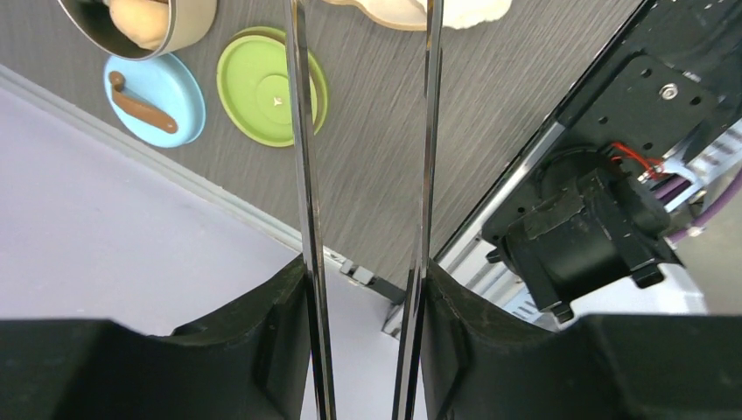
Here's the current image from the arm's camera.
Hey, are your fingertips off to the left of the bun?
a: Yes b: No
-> b: No
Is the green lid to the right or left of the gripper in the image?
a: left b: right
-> a: left
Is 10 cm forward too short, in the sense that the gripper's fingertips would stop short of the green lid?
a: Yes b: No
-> a: Yes
